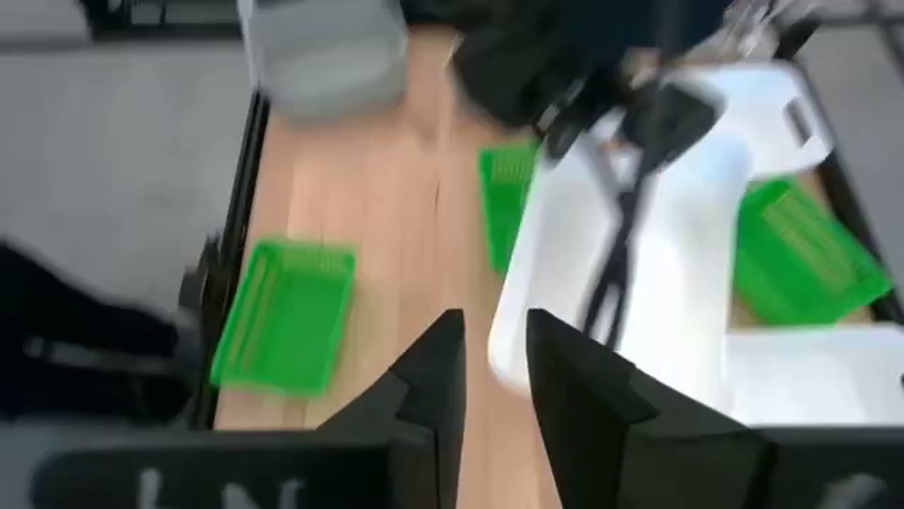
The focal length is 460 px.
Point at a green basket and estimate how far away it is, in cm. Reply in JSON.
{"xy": [284, 331], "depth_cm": 51.8}
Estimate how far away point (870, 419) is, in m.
0.439
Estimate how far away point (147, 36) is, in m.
0.711
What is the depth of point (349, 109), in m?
0.635
